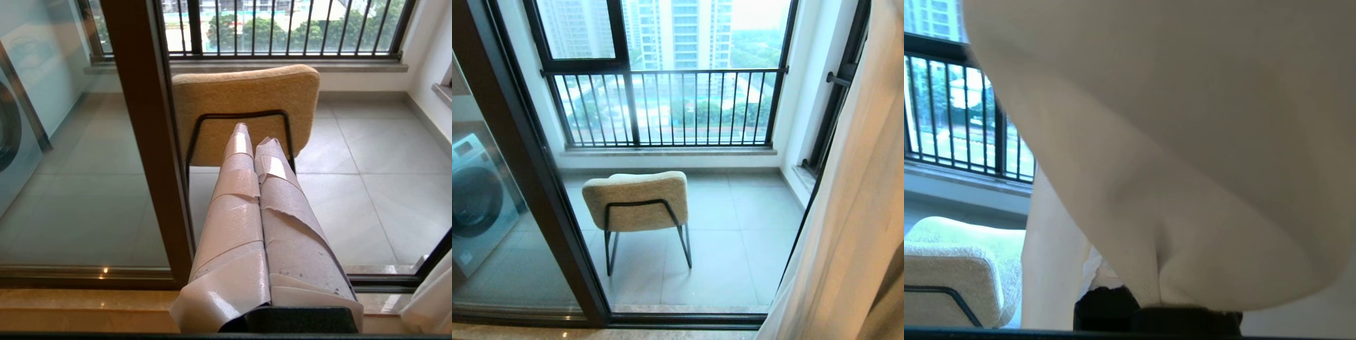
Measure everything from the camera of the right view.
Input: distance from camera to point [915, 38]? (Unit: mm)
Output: It's roughly 1886 millimeters from the lens.
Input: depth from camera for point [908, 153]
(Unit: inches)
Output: Estimated at 88.6 inches.
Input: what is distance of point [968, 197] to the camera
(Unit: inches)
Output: About 87.6 inches.
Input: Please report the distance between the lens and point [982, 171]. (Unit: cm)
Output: Point [982, 171] sits about 227.9 centimeters away.
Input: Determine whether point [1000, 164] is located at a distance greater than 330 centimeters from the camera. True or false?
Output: false
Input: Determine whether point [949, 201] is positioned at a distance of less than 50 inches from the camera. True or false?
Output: false
